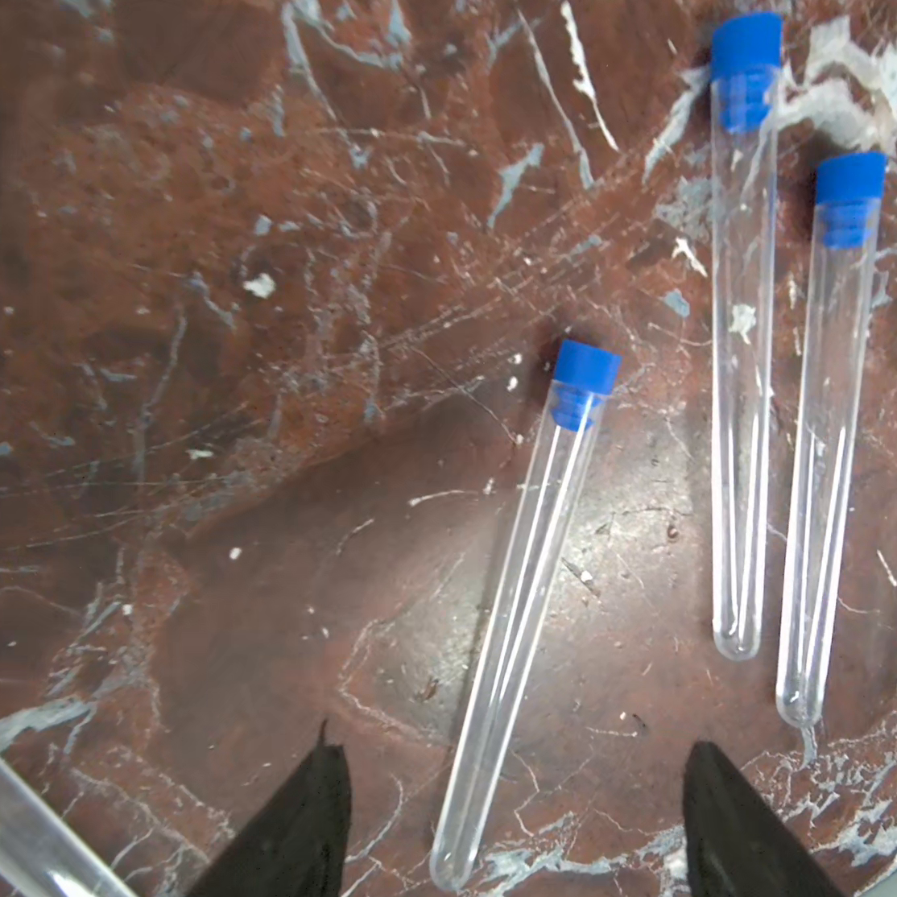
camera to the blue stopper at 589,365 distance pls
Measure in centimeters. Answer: It's about 13.4 centimeters away.
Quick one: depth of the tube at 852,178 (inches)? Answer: About 5.4 inches from the camera.
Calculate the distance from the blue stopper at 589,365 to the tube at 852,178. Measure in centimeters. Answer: 8.0 centimeters or so.
